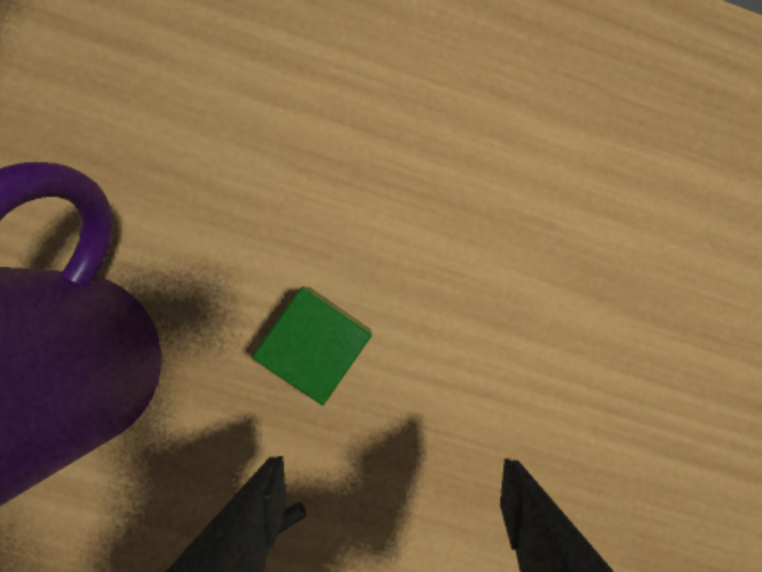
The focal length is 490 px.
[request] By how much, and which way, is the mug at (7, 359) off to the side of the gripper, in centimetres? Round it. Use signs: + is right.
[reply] -9
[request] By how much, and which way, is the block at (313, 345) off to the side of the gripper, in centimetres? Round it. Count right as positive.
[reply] -3
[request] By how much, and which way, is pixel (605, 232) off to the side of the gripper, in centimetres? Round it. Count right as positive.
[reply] 9
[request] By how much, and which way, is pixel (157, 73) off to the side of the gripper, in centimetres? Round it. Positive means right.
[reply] -10
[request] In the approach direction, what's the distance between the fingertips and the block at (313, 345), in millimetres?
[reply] 40
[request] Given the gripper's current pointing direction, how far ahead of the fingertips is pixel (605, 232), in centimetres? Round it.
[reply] 9
